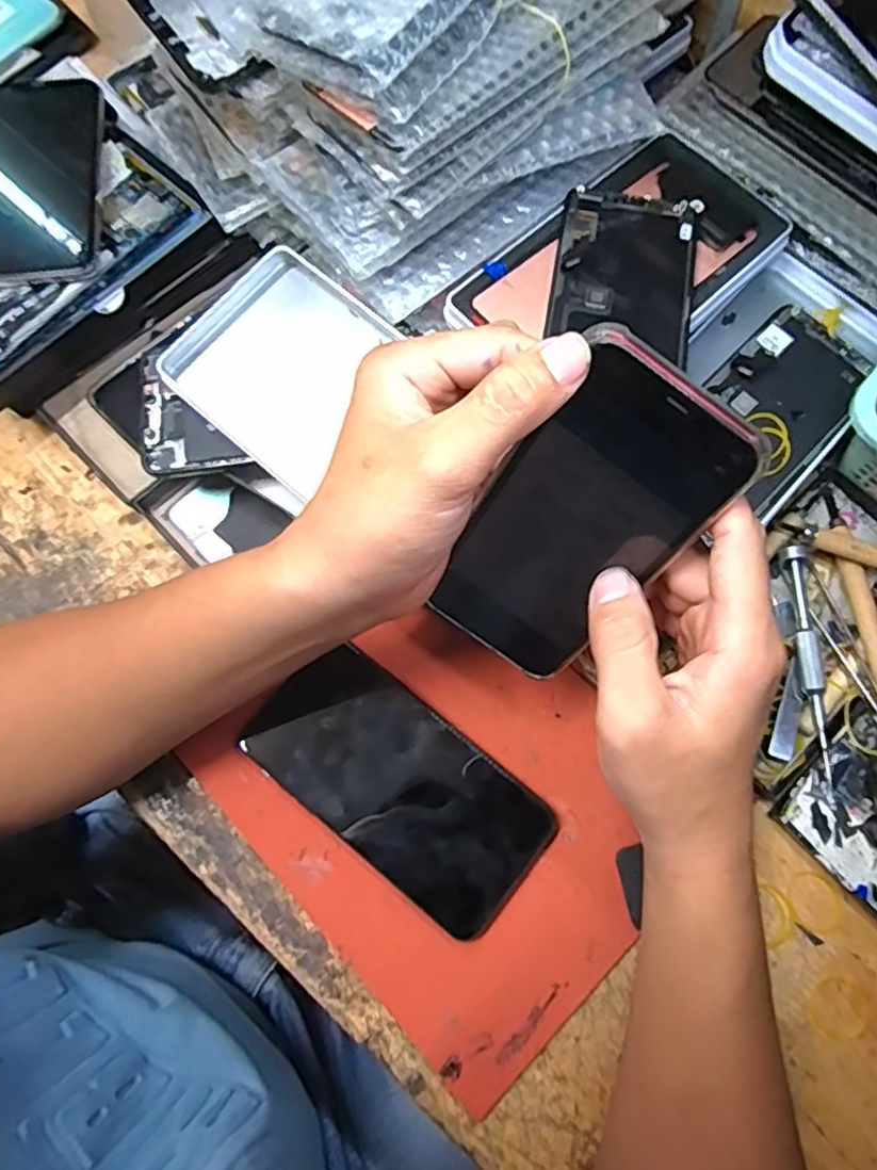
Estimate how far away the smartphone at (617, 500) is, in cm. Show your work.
Edges: (684, 374), (482, 644)
True span parallel to the image plane ~ 13.5 cm
Span in pixels = sqrt((684 - 482)**2 + (644 - 374)**2) = 337 px
Focal length ~ 670 px
Distance = focal length * true span / span in pixels = 670 * 13.5 / 337 = 26.8 cm
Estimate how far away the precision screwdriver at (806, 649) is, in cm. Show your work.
Edges: (794, 543), (826, 776)
True span parallel to the image plane ~ 12.6 cm
Span in pixels = sqrt((826 - 794)**2 + (776 - 543)**2) = 235 px
Distance = focal length * true span / span in pixels = 670 * 12.6 / 235 = 35.9 cm
